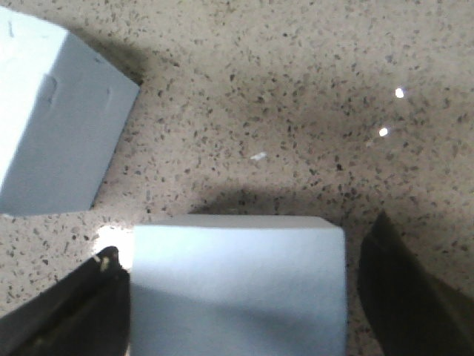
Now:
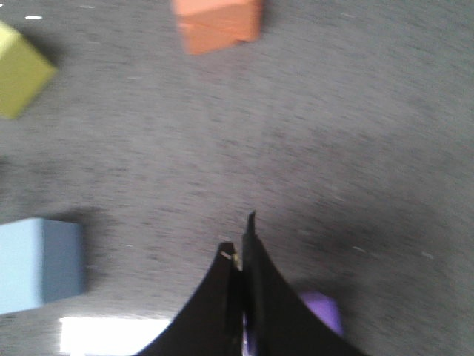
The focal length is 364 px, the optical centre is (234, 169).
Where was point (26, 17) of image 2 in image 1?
out of view
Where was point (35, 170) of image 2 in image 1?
[243, 91]
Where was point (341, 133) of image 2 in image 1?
out of view
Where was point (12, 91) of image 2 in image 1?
out of view
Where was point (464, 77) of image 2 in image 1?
out of view
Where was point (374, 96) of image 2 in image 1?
out of view
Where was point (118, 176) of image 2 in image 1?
[414, 134]
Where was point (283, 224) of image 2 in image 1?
out of view
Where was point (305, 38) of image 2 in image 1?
out of view
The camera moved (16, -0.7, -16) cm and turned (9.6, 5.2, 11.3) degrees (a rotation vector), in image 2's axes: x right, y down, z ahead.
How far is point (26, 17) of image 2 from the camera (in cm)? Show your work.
In image 1: out of view, so can't triangulate
Depth by eye ≈ 36.2 cm
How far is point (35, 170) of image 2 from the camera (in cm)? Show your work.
In image 1: (243, 91)
Lens distortion: small
Corrected for the turn = (243, 91) rotated by (-9.6, -5.2, -11.3) degrees = (201, 156)
Shift in x = 201 − 35 = 166 px
Pixels from centre = 201 − 234 = -33 px
Depth = (focal length × move right − pixels from centre × move ahead) / shift = (364 × 16 − (-33) × (-16)) / 166 = (5824 − 528) / 166 = 5296 / 166 = 31.9 cm
